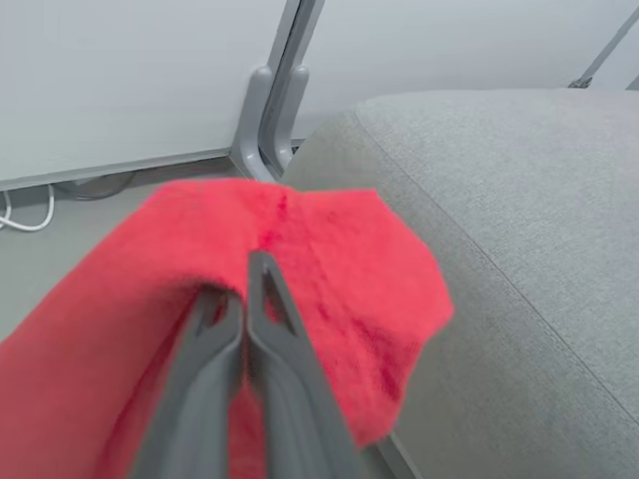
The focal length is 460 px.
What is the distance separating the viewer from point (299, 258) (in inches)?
4.04

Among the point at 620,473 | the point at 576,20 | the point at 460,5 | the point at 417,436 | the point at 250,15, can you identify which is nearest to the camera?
the point at 620,473

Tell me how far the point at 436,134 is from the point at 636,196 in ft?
0.71

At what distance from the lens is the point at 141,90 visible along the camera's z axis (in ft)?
2.04

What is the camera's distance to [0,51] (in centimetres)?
47.4

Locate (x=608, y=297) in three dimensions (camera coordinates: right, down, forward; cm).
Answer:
(23.2, 4.7, 39.9)

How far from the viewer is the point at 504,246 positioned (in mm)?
420

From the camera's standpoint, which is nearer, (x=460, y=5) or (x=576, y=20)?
(x=460, y=5)

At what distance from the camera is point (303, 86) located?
803mm

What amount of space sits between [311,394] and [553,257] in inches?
15.85

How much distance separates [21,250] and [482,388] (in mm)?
622

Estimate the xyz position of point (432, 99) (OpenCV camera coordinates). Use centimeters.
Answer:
(13.7, -17.3, 58.1)

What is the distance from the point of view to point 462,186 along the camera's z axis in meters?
0.46

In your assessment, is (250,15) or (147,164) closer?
(250,15)

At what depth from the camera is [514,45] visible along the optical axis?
1085mm

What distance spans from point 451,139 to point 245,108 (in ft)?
1.29

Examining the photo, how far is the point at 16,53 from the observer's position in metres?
0.49

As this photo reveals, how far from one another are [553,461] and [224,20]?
62.3cm

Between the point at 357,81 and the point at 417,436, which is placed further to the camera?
the point at 357,81

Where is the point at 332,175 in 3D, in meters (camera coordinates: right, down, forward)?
(0.013, -0.073, 0.521)

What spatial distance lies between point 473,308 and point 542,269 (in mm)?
65

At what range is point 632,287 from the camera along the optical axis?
0.41 meters

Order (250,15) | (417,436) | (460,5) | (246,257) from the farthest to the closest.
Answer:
(460,5)
(250,15)
(417,436)
(246,257)
